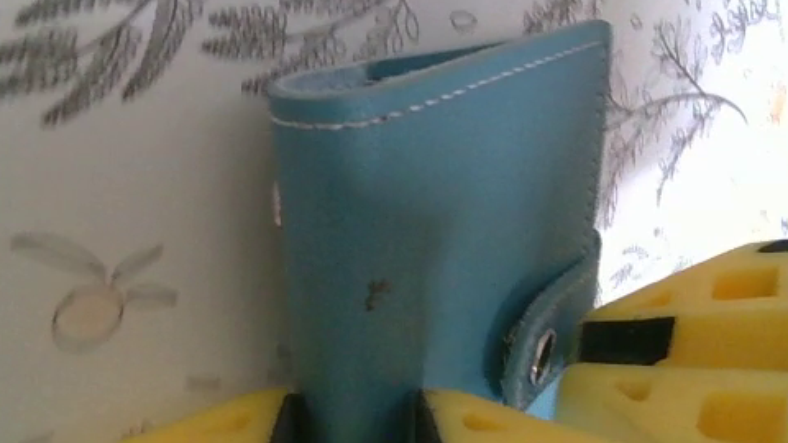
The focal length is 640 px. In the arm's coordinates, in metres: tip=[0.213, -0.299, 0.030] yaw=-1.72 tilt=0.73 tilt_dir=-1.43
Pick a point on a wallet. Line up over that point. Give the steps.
Wallet: at (440, 171)
Where the gripper would land: (357, 418)
Offset right in the picture: about 0.008 m
Offset up in the picture: about 0.038 m
Picture right, in the arm's axes = (cos(yaw), sin(yaw)) = (cos(-1.72), sin(-1.72)) = (-0.149, -0.989)
Picture up, in the arm's axes = (-sin(yaw), cos(yaw)) = (0.989, -0.149)
Move = offset right * picture right + offset up * picture up = 0.008 * (-0.149, -0.989) + 0.038 * (0.989, -0.149) = (0.036, -0.014) m
Goal = tip + move = (0.213, -0.299) + (0.036, -0.014) = (0.249, -0.313) m
Distance to move = sqrt(0.036^2 + (-0.014)^2) = 0.039 m
Lined up to begin with (within 0.02 m)? 0.039 >= 0.02, so no
